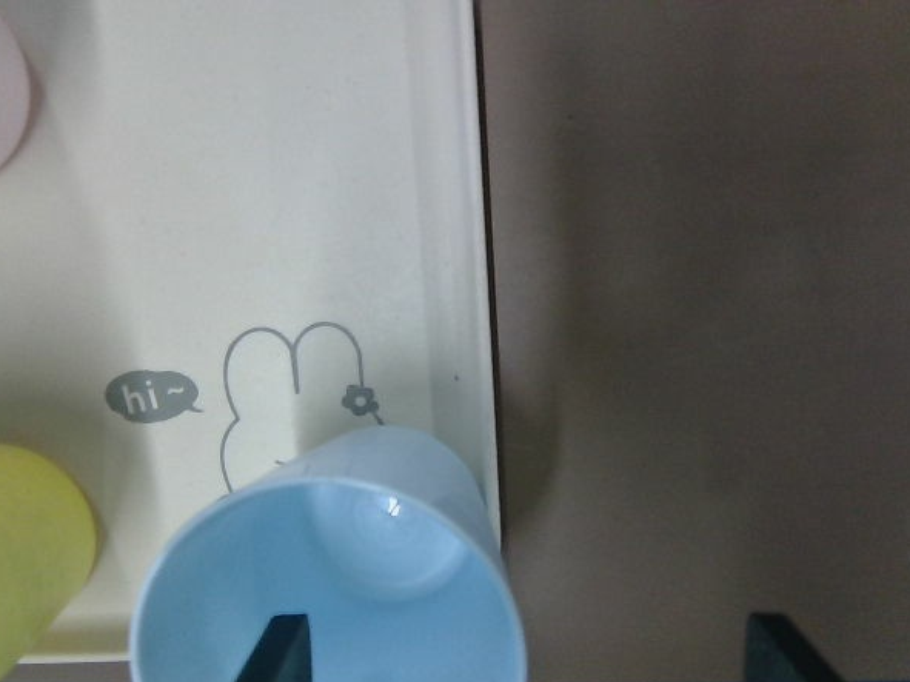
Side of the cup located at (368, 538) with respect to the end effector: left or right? left
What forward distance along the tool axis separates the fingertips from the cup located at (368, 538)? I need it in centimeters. 6.0
